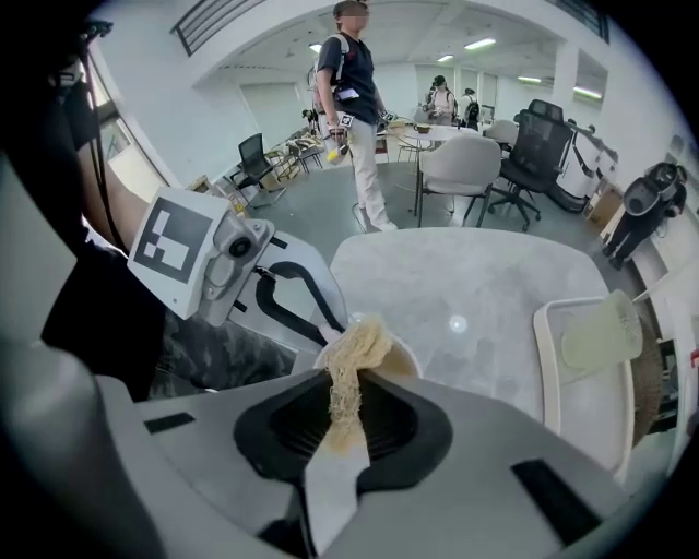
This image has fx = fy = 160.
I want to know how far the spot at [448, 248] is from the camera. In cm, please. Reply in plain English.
The spot at [448, 248] sits about 25.9 cm away.
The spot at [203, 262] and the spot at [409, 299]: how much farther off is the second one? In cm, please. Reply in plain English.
Depth difference is 13.3 cm.
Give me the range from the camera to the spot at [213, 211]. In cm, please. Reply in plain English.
Close to 9.3 cm.
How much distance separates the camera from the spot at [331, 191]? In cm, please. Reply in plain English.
About 196.3 cm from the camera.
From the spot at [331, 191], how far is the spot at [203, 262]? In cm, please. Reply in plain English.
Around 222.7 cm.
